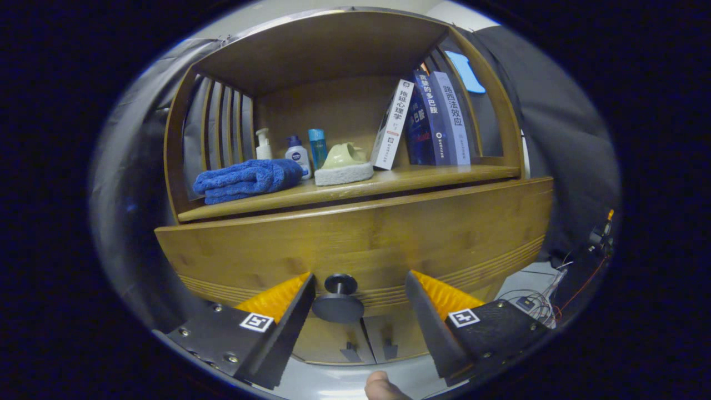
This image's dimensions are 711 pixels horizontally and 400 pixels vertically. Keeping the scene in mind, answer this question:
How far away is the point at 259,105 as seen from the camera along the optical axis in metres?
0.46

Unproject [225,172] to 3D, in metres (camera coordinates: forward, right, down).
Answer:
(0.234, -0.218, -0.066)

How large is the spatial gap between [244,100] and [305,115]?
0.23 m

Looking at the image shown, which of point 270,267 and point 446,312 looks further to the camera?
point 270,267

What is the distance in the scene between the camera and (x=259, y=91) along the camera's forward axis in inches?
16.18

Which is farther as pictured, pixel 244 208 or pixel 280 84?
pixel 280 84

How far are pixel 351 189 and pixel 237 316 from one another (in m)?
0.16

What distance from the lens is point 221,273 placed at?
157mm

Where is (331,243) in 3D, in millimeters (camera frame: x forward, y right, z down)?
(148, -23, 34)

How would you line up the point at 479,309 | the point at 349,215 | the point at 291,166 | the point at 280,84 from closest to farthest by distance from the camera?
the point at 479,309 < the point at 349,215 < the point at 291,166 < the point at 280,84

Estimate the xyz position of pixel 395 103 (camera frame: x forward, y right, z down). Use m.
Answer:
(0.322, 0.078, -0.256)

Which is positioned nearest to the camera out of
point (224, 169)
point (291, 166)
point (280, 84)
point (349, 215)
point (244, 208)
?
point (349, 215)

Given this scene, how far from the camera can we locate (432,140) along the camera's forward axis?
1.077 feet

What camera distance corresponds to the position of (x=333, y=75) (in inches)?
16.65

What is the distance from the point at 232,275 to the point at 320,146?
0.40 meters

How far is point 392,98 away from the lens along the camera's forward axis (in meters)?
0.37

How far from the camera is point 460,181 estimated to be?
18.8 centimetres

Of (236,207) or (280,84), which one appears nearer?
(236,207)

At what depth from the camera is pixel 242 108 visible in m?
0.41

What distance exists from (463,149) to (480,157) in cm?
4.3

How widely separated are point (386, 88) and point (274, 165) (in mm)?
482

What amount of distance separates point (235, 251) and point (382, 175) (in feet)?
0.72

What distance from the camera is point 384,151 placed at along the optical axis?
0.35 m
